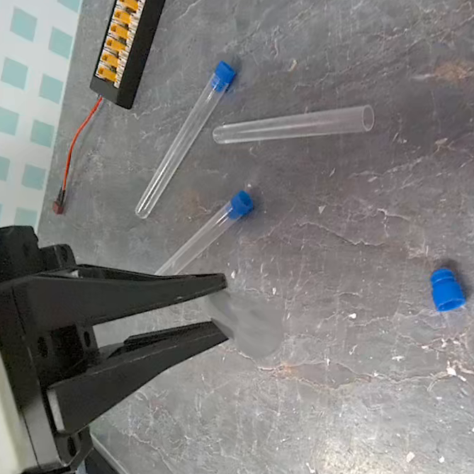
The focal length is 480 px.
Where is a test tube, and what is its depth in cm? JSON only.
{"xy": [223, 76], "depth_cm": 40.4}
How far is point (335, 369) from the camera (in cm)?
32.3
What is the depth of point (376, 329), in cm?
30.5
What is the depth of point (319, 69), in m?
0.349
